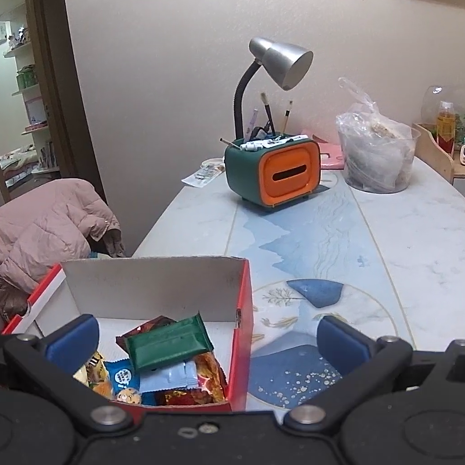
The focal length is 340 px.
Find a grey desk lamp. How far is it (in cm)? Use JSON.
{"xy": [280, 60], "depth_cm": 77.3}
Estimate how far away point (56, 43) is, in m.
2.222
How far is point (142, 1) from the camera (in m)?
0.974
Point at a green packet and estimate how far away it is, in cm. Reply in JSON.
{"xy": [167, 341], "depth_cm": 32.4}
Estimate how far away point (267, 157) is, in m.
0.676
